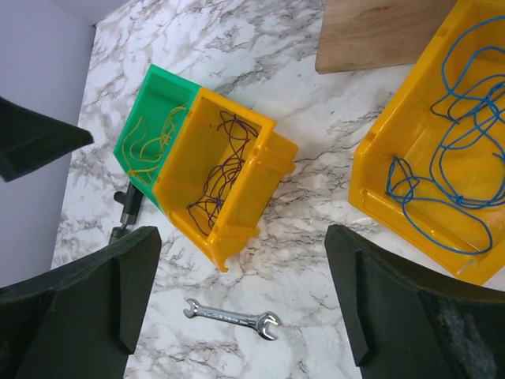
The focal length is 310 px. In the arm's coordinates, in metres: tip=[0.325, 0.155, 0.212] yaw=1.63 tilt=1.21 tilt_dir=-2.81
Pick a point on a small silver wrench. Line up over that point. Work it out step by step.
Small silver wrench: pixel (258, 323)
Where the gripper would land: (364, 250)
Gap right in the picture ~ -0.129 m
Gap up in the picture ~ -0.078 m
Picture right, in the arm's axes = (cos(yaw), sin(yaw)) = (cos(1.63), sin(1.63)) = (-0.059, 0.998)
Picture up, in the arm's axes = (-sin(yaw), cos(yaw)) = (-0.998, -0.059)
Move = gap right * picture right + gap up * picture up = -0.129 * (-0.059, 0.998) + (-0.078) * (-0.998, -0.059) = (0.085, -0.124) m
Goal = tip + move = (0.325, 0.155) + (0.085, -0.124) = (0.410, 0.031) m
Distance to move = sqrt(0.085**2 + (-0.124)**2) = 0.150 m
Lined up before moving (within 0.02 m)? 0.150 >= 0.02, so no
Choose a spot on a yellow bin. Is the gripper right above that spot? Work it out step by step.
Yellow bin: pixel (202, 148)
Where the gripper would land: (364, 250)
Gap right in the picture ~ -0.177 m
Gap up in the picture ~ 0.135 m
Picture right, in the arm's axes = (cos(yaw), sin(yaw)) = (cos(1.63), sin(1.63)) = (-0.059, 0.998)
Picture up, in the arm's axes = (-sin(yaw), cos(yaw)) = (-0.998, -0.059)
Move = gap right * picture right + gap up * picture up = -0.177 * (-0.059, 0.998) + 0.135 * (-0.998, -0.059) = (-0.124, -0.185) m
Goal = tip + move = (0.325, 0.155) + (-0.124, -0.185) = (0.201, -0.030) m
Distance to move = sqrt((-0.124)**2 + (-0.185)**2) = 0.223 m
Lined up (within 0.02 m)? 0.223 >= 0.02, so no
